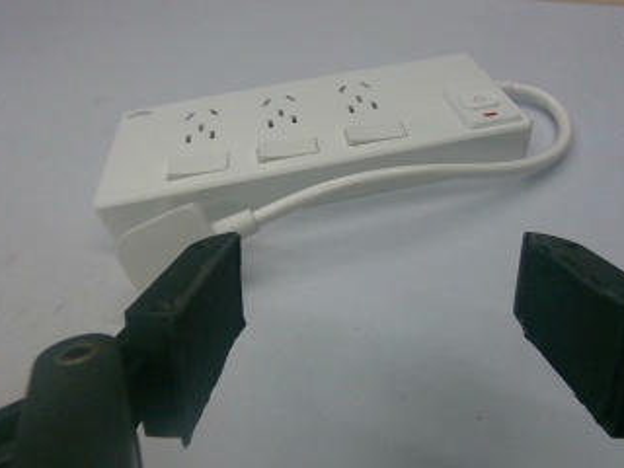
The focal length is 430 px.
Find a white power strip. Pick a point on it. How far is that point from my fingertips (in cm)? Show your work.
Where the fingertips would meet: at (374, 258), depth ≈ 11.2 cm
White power strip: at (221, 153), depth ≈ 21.3 cm
Forward = object depth − fingertip depth = 21.3 − 11.2 = 10.1 cm
Right of the fingertips ≈ -6.9 cm
Down from the fingertips ≈ -4.7 cm
Straight-line distance = √(forward² + right² + down²) = √(10.1² + (-6.9)² + (-4.7)²) = 13.1 cm
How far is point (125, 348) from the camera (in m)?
0.068
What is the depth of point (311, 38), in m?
0.361
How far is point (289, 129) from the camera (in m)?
0.221
